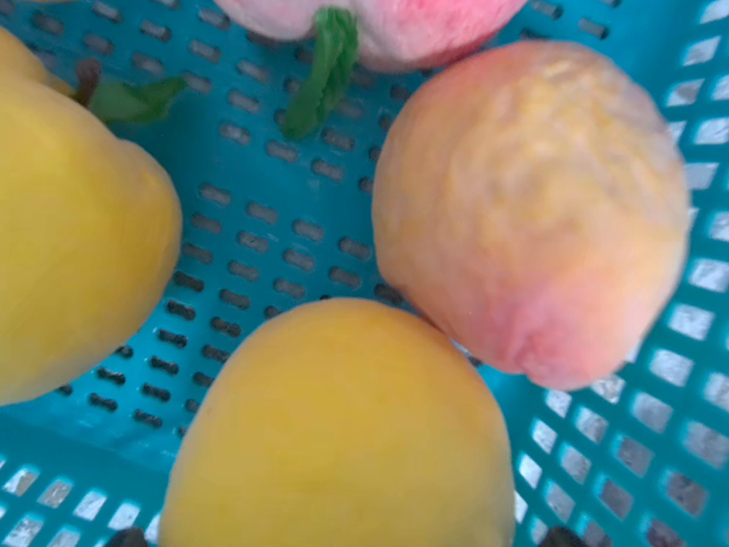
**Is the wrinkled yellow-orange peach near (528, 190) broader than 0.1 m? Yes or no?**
no

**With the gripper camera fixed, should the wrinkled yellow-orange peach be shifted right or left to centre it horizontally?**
left

